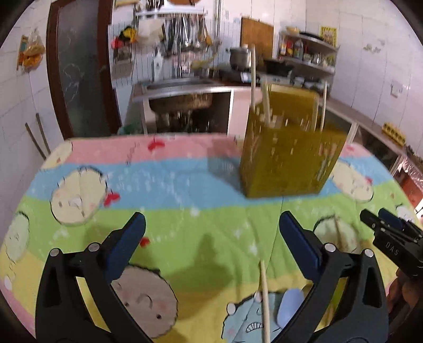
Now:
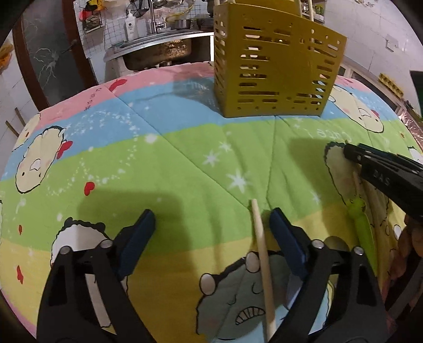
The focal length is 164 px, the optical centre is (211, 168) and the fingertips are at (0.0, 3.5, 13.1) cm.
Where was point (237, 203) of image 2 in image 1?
[251, 262]
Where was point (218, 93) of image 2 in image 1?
[243, 175]
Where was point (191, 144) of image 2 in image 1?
[224, 221]
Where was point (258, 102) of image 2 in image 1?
[272, 189]
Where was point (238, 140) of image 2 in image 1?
[255, 220]
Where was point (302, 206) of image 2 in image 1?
[292, 266]
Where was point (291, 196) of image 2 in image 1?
[285, 259]
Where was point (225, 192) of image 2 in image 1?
[245, 255]
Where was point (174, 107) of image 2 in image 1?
[209, 186]
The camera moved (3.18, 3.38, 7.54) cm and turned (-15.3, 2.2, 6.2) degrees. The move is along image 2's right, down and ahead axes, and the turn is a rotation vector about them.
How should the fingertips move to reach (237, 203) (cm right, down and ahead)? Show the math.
In image 1: (251, 262)
Lens distortion: too large to triangulate
Estimated depth ≈ 11.9 cm
Right of the camera = (x - centre x) × depth / focal length = (237 - 211) × 11.9 / 164 = 1.9 cm
Down from the camera = (y - centre y) × depth / focal length = (203 - 168) × 11.9 / 164 = 2.5 cm
Offset = (right, down, depth) - fingertips = (1.9, 2.5, 11.9) - (0.0, 3.5, 13.1) = (1.9, -1.0, -1.2) cm
Is that point where the fingertips would close? maybe
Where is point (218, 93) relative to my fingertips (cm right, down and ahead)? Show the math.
In image 1: (243, 175)
Lens distortion: too large to triangulate
Estimated depth ≈ 18.7 cm
Right of the camera ≈ 0.9 cm
Down from the camera ≈ -9.2 cm
Offset = (right, down, depth) - fingertips = (0.9, -9.2, 18.7) - (0.0, 3.5, 13.1) = (0.9, -12.7, 5.6) cm
Is that point where the fingertips would close? no
